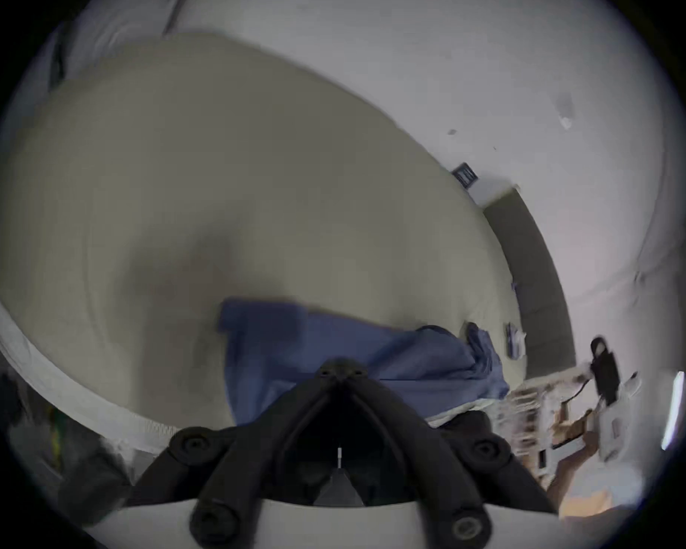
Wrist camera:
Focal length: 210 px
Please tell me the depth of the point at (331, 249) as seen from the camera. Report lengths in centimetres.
25.7 cm
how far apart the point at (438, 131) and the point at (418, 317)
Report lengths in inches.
42.6 in
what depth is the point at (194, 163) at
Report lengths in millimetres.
182 mm
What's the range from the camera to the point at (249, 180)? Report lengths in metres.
0.220 m
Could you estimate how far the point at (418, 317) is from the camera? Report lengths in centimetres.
31.4 cm
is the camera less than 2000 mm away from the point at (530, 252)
Yes
